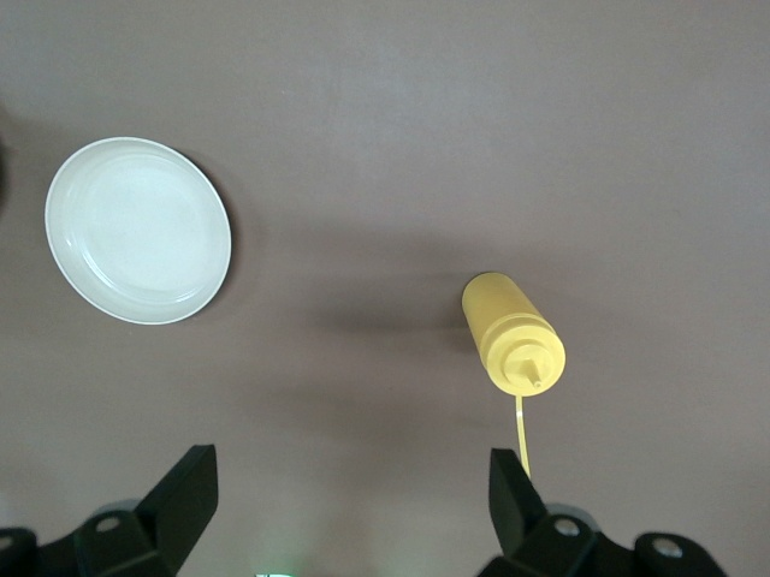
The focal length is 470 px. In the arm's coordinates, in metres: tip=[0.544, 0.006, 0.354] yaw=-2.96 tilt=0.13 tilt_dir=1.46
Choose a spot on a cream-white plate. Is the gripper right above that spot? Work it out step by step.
Cream-white plate: pixel (137, 227)
Spot straight below the gripper: (387, 265)
Offset right in the picture ≈ -0.273 m
Offset up in the picture ≈ 0.044 m
Picture right, in the arm's axes = (cos(yaw), sin(yaw)) = (cos(-2.96), sin(-2.96)) = (-0.984, -0.181)
Picture up, in the arm's axes = (-sin(yaw), cos(yaw)) = (0.181, -0.984)
Move = offset right × picture right + offset up × picture up = -0.273 × (-0.984, -0.181) + 0.044 × (0.181, -0.984) = (0.277, 0.006) m
Target = tip + move = (0.544, 0.006) + (0.277, 0.006) = (0.821, 0.012) m
Distance to move = √(0.277² + 0.006²) = 0.277 m
Lined up (within 0.02 m)? 0.277 ≥ 0.02, so no
